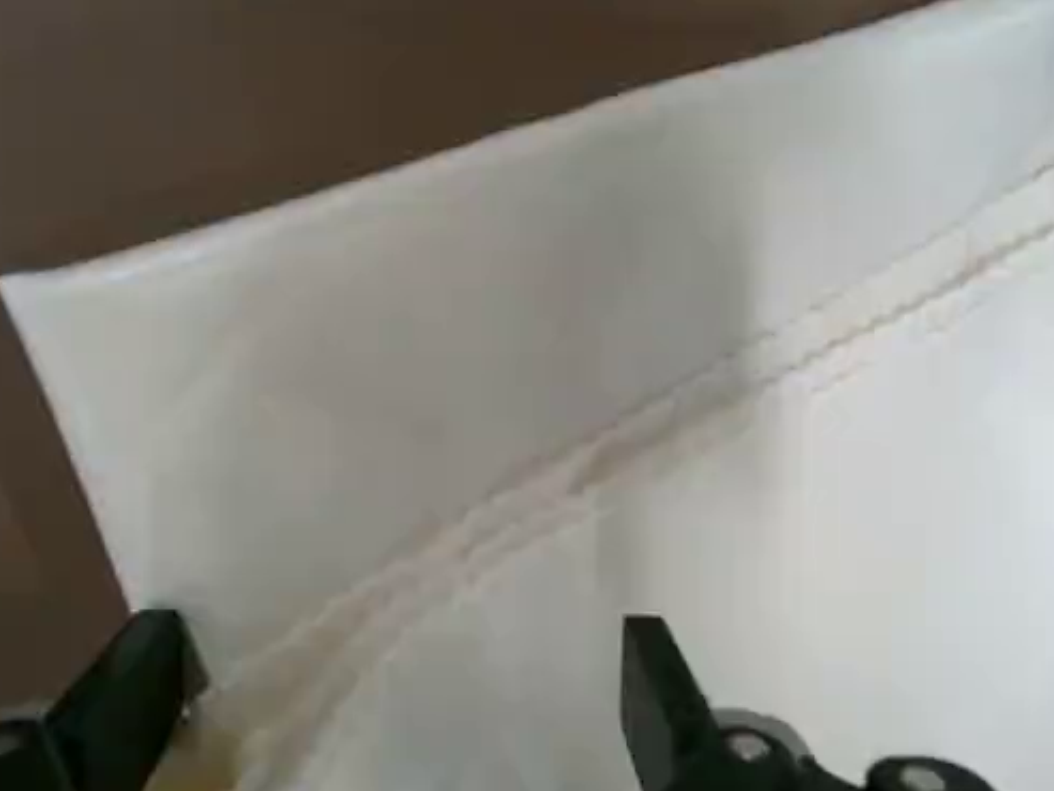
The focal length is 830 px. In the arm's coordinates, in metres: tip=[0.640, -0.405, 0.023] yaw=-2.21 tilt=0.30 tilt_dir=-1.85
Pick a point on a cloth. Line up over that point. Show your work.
Cloth: at (742, 351)
Going straight down, the gripper lands at: (394, 613)
Gap right in the picture ≈ 0.081 m
Gap up in the picture ≈ 0.053 m
Picture right, in the arm's axes = (cos(yaw), sin(yaw)) = (cos(-2.21), sin(-2.21)) = (-0.597, -0.803)
Picture up, in the arm's axes = (-sin(yaw), cos(yaw)) = (0.803, -0.597)
Move = gap right × picture right + gap up × picture up = 0.081 × (-0.597, -0.803) + 0.053 × (0.803, -0.597) = (-0.006, -0.097) m
New position = tip + move = (0.640, -0.405) + (-0.006, -0.097) = (0.634, -0.502) m
Distance to move = √((-0.006)² + (-0.097)²) = 0.097 m
Lined up to begin with (within 0.02 m)? 0.097 ≥ 0.02, so no
